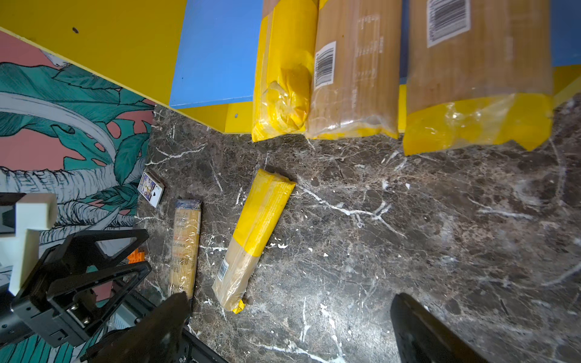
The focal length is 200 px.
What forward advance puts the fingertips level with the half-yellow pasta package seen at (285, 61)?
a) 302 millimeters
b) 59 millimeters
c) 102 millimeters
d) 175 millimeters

d

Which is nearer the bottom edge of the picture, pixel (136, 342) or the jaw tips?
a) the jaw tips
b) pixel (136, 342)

b

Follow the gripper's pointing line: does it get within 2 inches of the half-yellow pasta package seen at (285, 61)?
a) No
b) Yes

a

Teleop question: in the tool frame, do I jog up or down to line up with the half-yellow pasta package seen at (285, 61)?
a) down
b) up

b

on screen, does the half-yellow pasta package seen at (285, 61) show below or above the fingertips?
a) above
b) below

a

